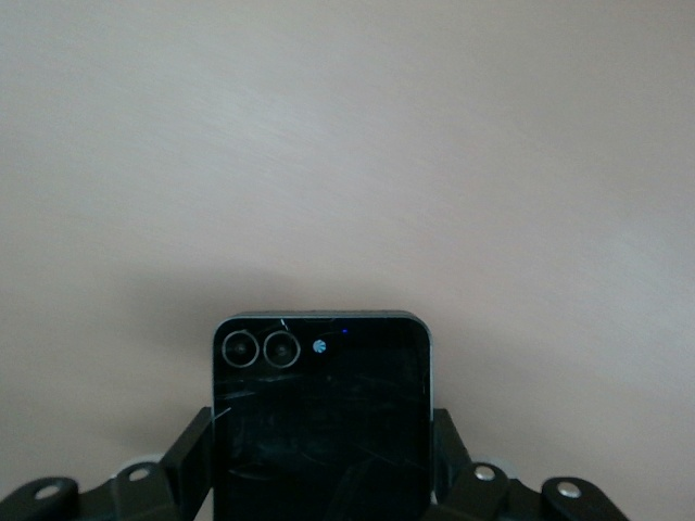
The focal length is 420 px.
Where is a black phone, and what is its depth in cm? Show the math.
Pixel: (321, 395)
Endpoints: (213, 416), (431, 416)
Apparent size = 431 - 213 = 218 px
Actual size ≈ 6.9 cm
Distance = focal length * actual size / apparent size = 420 * 6.9 / 218 = 13.3 cm
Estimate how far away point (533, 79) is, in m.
0.20
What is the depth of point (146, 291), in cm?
19.5
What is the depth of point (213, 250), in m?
0.20
